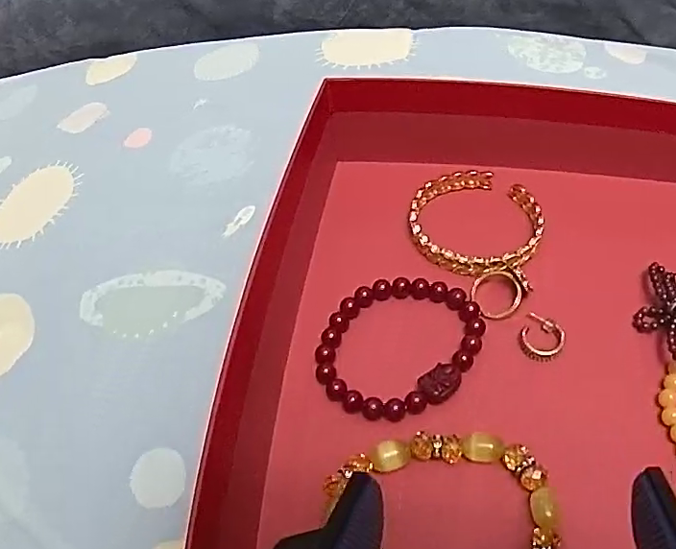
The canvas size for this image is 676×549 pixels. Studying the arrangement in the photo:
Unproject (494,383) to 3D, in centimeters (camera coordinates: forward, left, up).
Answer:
(20.6, -5.6, -3.9)

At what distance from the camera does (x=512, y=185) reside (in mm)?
261

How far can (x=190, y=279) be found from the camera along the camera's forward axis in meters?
0.26

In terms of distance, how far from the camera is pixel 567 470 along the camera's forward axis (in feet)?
0.59

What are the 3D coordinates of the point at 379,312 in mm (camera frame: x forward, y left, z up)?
(234, -17, -15)

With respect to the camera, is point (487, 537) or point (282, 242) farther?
point (282, 242)

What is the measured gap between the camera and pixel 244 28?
77.1 centimetres

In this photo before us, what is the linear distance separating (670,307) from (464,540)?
0.12 m

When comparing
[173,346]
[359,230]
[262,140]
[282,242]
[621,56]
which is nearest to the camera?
[282,242]

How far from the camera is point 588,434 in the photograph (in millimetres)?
187

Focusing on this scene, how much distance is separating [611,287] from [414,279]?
8.3cm

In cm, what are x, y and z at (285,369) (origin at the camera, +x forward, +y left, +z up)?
(22.2, 2.0, -3.5)

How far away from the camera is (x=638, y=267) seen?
0.23 meters

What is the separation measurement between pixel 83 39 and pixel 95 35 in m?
0.02

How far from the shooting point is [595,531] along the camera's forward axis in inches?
6.50

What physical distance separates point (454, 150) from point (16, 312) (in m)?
0.23

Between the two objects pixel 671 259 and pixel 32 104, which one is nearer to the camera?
pixel 671 259

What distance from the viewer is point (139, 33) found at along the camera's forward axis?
0.78 meters

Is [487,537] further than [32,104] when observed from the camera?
No

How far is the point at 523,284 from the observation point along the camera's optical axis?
0.22 m

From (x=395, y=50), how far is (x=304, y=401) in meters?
0.25

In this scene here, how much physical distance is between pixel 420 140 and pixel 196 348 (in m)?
0.14

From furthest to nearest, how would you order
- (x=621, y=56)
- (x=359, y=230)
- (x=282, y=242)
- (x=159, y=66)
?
(x=159, y=66) → (x=621, y=56) → (x=359, y=230) → (x=282, y=242)
